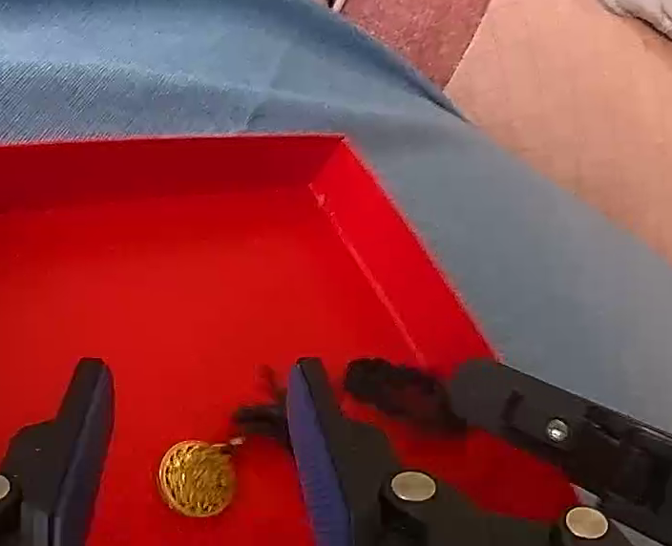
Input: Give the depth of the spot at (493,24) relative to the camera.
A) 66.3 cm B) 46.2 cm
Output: B
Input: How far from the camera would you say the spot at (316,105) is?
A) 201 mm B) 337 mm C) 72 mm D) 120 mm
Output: B
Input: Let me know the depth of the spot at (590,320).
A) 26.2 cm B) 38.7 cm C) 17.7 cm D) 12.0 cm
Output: B
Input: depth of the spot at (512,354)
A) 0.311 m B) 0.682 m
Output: A
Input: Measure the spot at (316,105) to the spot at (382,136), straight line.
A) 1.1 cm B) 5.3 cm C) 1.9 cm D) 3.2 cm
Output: B
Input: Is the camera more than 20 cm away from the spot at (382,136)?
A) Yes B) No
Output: A
